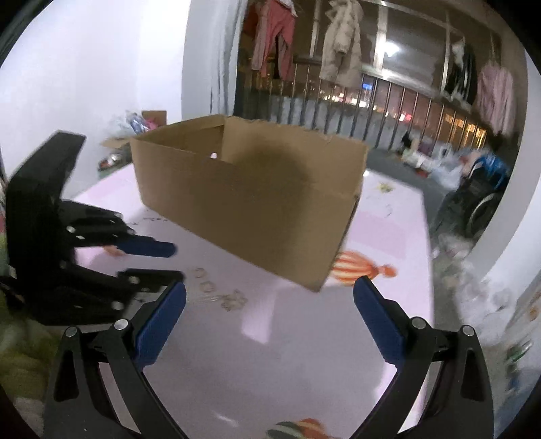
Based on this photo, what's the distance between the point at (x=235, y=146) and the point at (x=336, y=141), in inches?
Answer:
8.1
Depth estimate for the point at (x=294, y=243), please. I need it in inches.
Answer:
7.0
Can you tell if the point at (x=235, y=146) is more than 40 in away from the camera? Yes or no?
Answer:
No.
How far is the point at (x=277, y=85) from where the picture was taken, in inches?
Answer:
80.3
